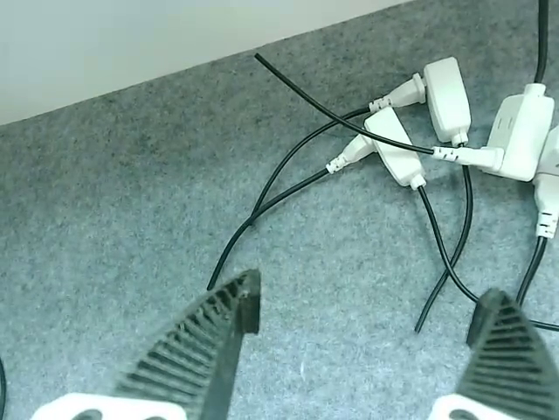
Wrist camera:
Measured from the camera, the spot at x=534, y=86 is 23.0 cm away.
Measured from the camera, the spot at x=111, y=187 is 35.6 cm away.
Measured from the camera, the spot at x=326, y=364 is 26.4 cm away.
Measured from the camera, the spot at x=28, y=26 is 29.4 cm away.
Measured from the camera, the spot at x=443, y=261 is 24.9 cm away.
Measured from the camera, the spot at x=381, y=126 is 26.0 cm away.
